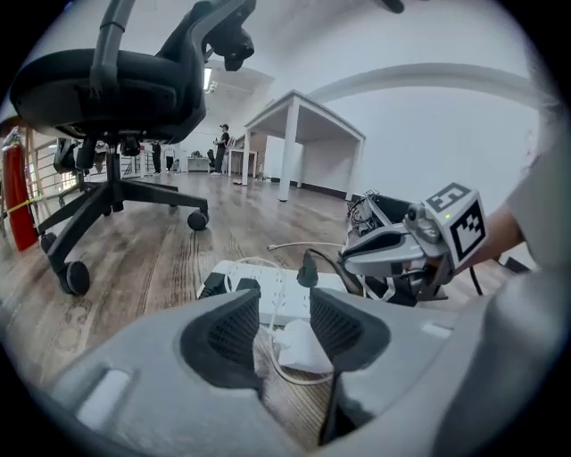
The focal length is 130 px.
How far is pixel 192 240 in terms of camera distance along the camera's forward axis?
323mm

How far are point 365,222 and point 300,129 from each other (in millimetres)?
1354

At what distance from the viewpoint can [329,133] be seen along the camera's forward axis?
125.0cm

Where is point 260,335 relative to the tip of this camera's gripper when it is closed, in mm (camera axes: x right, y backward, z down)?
(-39, -34, 88)

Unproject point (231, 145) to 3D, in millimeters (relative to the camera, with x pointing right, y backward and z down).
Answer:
(-1579, -3472, -2336)

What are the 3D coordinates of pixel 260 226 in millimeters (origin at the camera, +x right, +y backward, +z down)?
(-91, -477, 3)

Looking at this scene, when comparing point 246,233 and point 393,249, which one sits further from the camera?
point 246,233

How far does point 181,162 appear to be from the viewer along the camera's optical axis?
15.993 ft

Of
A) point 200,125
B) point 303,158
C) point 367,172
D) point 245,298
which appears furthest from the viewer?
point 200,125

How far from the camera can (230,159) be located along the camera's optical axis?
10.581ft

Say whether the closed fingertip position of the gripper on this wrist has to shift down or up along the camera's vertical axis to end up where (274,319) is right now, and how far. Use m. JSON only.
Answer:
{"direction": "down", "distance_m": 0.066}

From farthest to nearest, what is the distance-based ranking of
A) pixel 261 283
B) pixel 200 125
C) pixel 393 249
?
pixel 200 125, pixel 261 283, pixel 393 249

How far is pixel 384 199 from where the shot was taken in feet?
1.796

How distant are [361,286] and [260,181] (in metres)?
2.442

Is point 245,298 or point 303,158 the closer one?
point 245,298

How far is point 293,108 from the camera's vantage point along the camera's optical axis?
711mm

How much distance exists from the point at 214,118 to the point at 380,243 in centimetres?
752.6

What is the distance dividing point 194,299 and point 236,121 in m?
5.957

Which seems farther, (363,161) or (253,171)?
(253,171)

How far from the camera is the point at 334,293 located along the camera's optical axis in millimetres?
96

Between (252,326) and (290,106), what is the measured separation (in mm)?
1080

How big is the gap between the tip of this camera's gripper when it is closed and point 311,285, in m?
0.099

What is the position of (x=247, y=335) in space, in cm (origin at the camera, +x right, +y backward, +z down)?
(-3.2, -9.4, 9.4)

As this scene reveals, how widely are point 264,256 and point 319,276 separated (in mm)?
141

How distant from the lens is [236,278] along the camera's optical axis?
19.4 cm

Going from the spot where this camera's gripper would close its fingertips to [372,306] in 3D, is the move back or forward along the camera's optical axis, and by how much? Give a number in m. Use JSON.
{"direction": "back", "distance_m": 0.047}

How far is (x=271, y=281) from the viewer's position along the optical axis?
0.200 m
